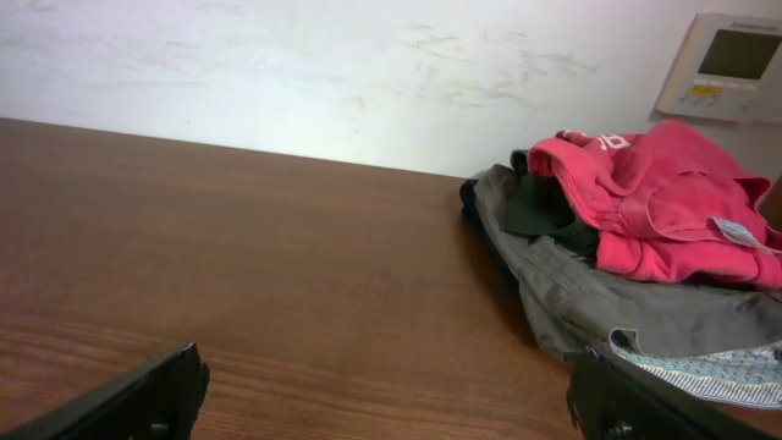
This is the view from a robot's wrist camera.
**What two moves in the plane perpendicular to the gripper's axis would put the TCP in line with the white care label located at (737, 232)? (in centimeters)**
Shift 28.1 centimetres to the right and 7.1 centimetres down.

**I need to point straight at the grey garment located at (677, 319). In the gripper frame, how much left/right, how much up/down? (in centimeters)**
To center the grey garment located at (677, 319) on the tool axis, the gripper moves 22.8 centimetres to the right and 13.0 centimetres down.

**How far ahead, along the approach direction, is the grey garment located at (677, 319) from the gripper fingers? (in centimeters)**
About 17.9 centimetres.

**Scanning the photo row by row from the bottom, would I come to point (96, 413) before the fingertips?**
Yes.

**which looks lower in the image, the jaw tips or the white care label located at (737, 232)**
The jaw tips are lower in the image.

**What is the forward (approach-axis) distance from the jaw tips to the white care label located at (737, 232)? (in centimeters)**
I'd say 21.4 centimetres.

